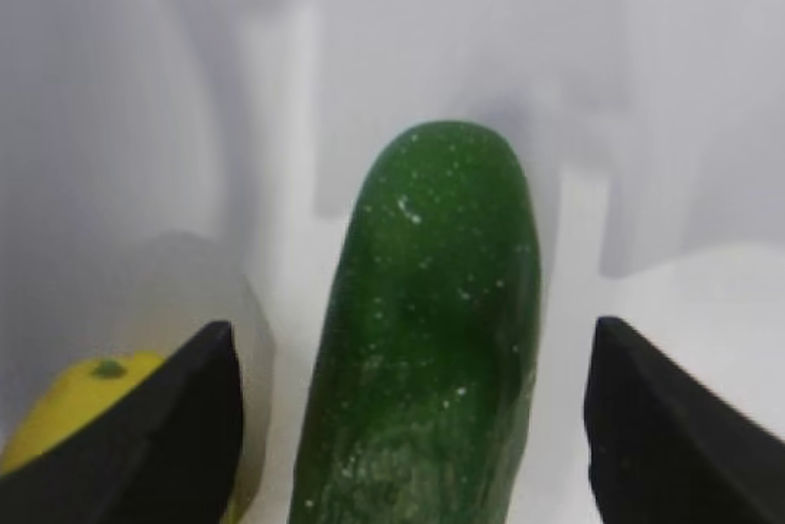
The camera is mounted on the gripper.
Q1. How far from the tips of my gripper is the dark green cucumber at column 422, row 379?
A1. 0.3cm

